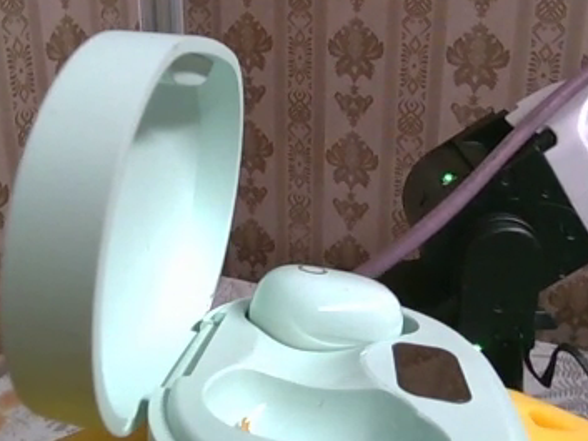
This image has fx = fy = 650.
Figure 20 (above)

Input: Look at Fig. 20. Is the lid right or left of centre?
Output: left
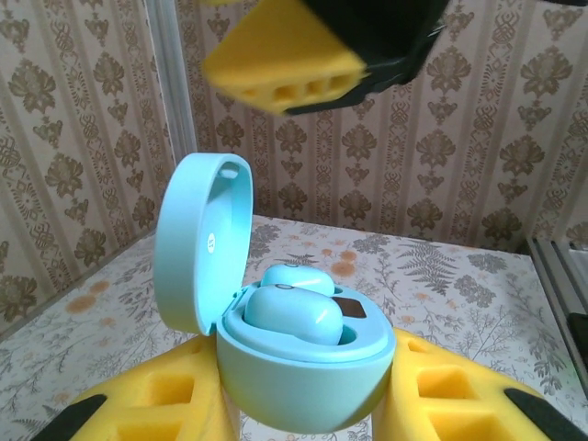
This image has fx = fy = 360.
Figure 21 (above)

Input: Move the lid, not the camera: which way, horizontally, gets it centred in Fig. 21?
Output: right
